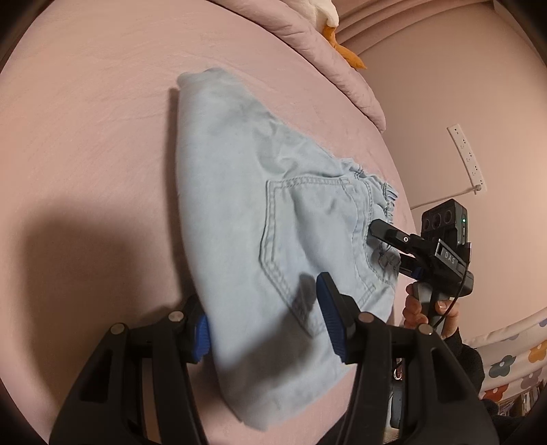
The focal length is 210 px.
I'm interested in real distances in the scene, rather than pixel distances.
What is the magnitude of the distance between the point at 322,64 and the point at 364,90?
256mm

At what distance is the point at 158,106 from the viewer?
0.103 m

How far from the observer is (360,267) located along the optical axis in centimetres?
16.0

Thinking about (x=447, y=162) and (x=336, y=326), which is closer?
(x=336, y=326)

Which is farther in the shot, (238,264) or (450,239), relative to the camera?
(450,239)

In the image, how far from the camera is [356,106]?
60.4 centimetres

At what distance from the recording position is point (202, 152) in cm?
9.4

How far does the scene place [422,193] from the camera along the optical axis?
93.7 centimetres

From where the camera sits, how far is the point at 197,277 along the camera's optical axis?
0.083 m

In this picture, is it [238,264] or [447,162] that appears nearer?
[238,264]

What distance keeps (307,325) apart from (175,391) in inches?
3.30

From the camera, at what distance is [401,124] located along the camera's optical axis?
0.984 meters

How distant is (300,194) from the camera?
0.131m

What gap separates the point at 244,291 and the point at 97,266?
69 mm

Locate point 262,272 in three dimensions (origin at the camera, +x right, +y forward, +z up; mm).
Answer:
(-7, 102, -24)

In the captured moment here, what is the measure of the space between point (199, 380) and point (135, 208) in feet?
0.292

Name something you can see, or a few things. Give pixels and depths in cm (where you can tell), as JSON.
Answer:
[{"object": "power strip", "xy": [466, 154]}, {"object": "bunched pink quilt", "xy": [328, 51], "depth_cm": 41.1}, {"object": "gathered waistband", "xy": [383, 191]}, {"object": "pink bed sheet", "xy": [85, 137]}]

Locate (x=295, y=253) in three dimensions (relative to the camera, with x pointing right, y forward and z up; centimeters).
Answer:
(1.2, 11.9, -1.7)
